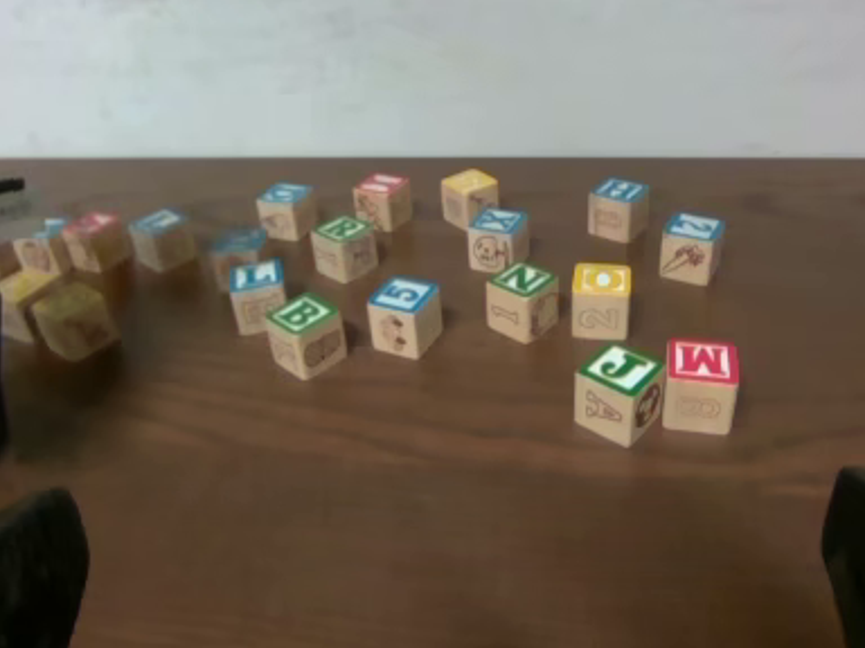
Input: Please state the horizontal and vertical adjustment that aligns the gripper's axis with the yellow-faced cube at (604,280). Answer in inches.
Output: 3.4 in right, 3.6 in down
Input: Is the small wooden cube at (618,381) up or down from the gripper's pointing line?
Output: down
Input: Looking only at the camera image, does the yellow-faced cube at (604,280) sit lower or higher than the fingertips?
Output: higher
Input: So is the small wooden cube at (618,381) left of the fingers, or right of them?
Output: right
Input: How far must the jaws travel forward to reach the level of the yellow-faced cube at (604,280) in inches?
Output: 11.2 in
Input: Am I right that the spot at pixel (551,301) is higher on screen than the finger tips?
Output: yes
